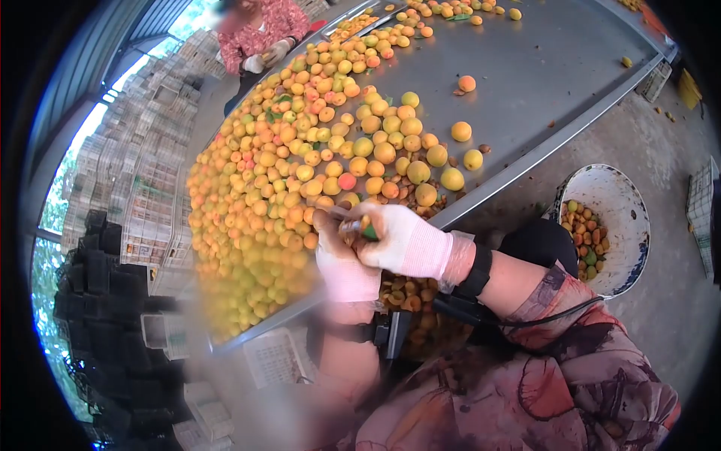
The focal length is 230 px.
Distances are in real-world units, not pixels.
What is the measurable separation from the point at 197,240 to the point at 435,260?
0.88 metres

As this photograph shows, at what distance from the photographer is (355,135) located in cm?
56.1

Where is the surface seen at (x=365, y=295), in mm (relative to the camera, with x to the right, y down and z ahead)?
(-14, 76, 273)

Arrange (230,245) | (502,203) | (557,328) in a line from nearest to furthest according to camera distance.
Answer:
(557,328)
(230,245)
(502,203)

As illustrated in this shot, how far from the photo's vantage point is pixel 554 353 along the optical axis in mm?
187

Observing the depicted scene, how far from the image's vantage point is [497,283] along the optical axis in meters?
0.23

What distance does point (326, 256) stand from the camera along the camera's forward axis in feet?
0.89

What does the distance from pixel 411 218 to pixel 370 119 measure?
0.35 m

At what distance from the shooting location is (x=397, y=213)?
0.835 ft

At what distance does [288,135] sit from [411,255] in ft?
1.74

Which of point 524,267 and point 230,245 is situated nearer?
point 524,267

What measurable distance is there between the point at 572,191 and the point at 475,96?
37.2cm

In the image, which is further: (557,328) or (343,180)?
(343,180)

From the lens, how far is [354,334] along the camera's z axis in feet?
0.86

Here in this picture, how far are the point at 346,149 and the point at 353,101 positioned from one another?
19.9 centimetres

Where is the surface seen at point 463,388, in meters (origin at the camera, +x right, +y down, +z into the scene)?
(0.109, 0.195, 0.227)

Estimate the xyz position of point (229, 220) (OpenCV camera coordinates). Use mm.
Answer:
(-466, -38, 625)

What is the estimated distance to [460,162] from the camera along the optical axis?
0.43 meters

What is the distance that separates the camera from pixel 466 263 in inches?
9.39

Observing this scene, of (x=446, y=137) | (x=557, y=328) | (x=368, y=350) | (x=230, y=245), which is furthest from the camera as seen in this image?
(x=230, y=245)

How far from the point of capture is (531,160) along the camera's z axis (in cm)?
33.0

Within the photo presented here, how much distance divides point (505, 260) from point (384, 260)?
14.3 cm

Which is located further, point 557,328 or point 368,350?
point 368,350
